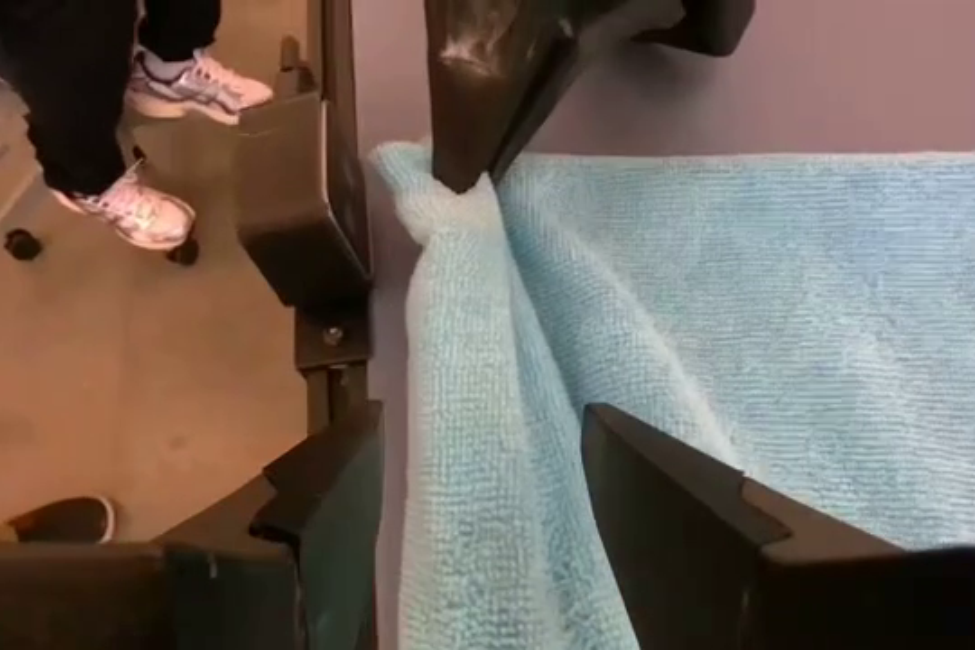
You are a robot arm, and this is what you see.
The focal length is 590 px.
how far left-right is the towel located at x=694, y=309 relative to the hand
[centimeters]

right: 7.4cm

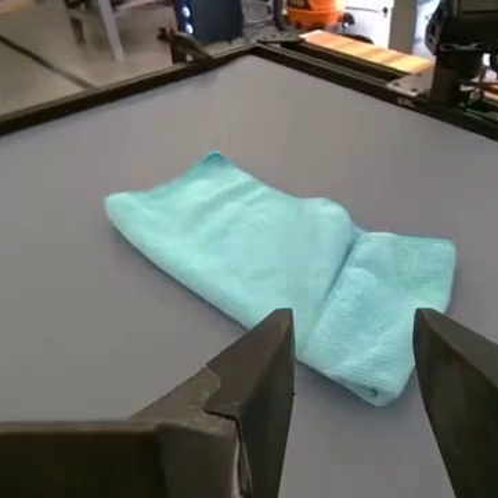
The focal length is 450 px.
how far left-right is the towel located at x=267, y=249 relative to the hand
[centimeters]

left: 4.9cm

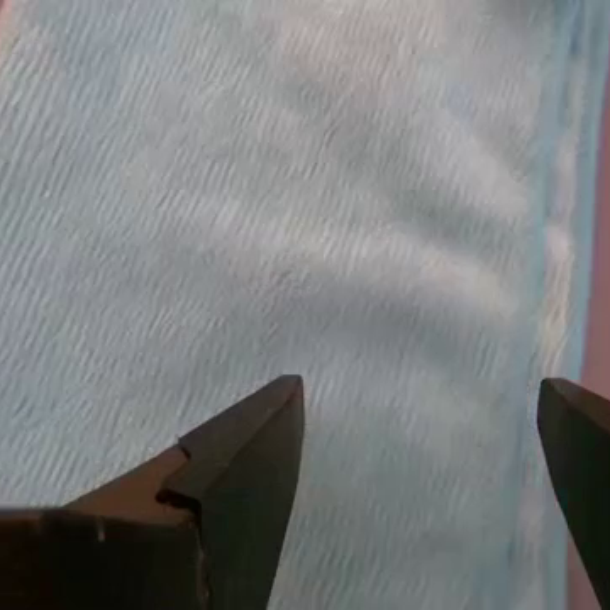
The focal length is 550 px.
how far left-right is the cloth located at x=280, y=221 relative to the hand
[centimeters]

left: 3.4cm

